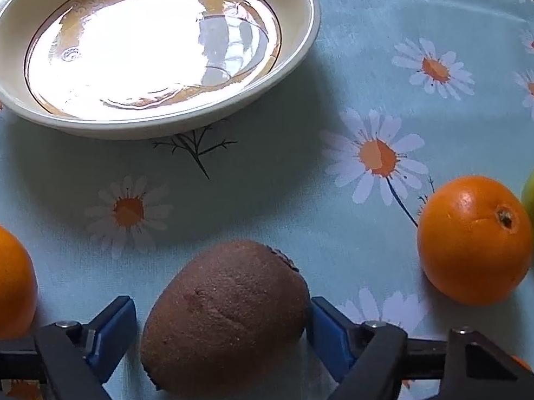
**How wide is the kiwi at (235, 307) where the fingers would close on it? Reply in plain English.**
About 1.6 inches.

**Camera distance of the kiwi at (235, 307)? Reply in plain English.**
That's 4.6 inches.

**please estimate depth for the bowl at (142, 35)
Reply in plain English.**
Roughly 9.2 inches.

